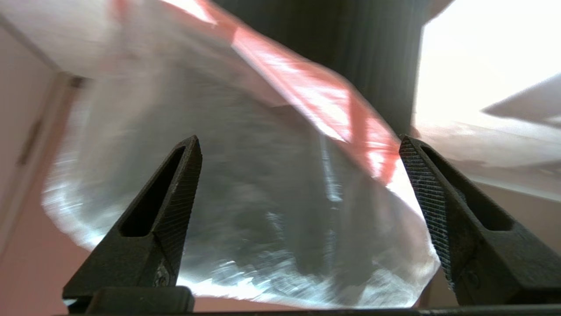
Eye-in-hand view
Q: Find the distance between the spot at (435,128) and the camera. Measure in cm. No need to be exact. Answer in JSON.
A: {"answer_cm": 61}
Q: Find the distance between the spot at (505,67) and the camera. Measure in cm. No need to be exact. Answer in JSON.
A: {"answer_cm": 37}
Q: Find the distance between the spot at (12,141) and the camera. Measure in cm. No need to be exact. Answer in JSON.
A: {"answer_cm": 72}
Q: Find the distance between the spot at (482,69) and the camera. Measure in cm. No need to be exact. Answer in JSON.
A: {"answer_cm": 38}
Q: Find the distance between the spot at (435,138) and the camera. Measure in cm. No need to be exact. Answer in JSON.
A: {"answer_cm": 67}
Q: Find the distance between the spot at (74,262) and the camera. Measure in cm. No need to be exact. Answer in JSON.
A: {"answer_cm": 85}
